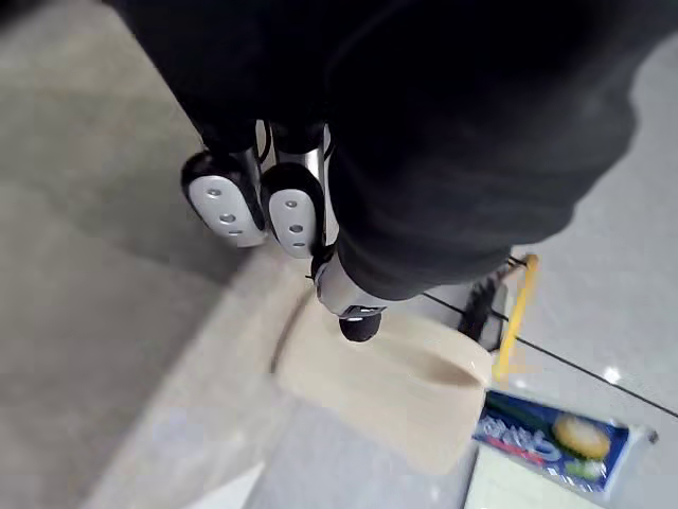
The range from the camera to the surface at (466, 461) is 47.6 cm.
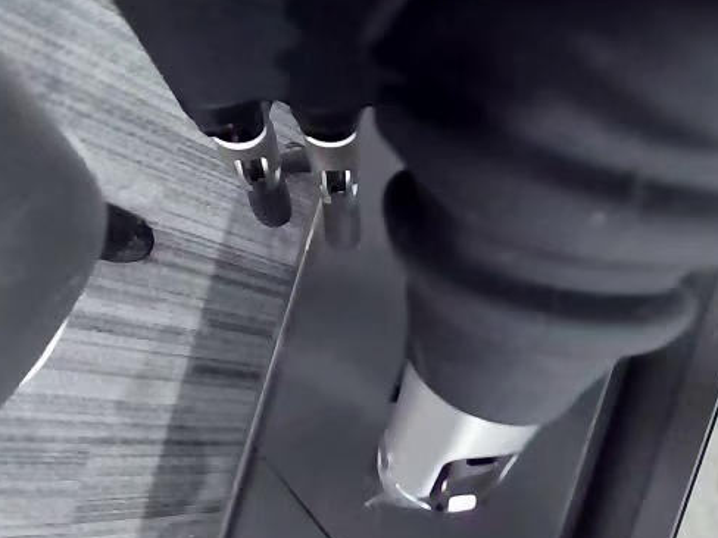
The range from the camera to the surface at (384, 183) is 37.7 cm.
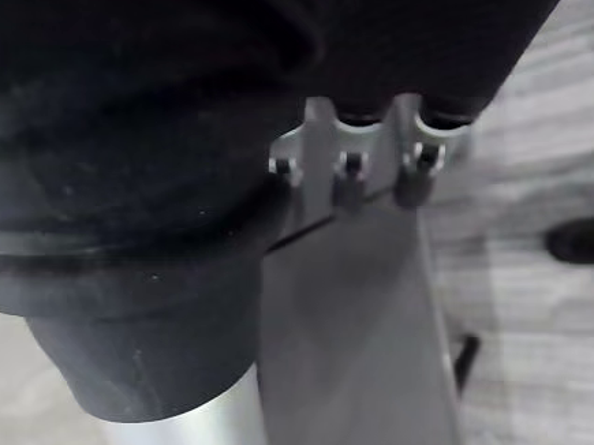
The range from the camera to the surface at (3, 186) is 4.2 cm.
